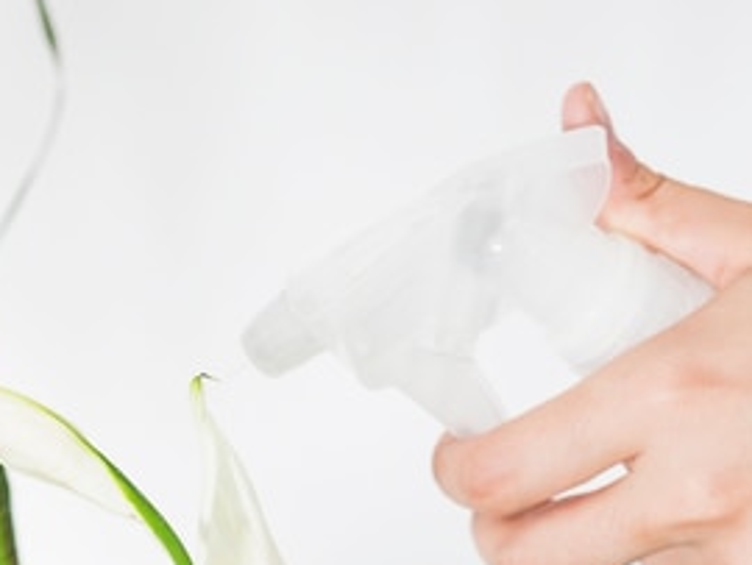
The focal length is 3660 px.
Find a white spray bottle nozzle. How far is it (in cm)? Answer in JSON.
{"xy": [477, 282], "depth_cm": 84.5}
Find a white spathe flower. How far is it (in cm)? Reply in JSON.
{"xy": [1, 427], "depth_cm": 73.1}
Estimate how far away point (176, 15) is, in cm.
123.7
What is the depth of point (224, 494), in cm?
77.0
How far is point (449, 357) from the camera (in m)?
0.859
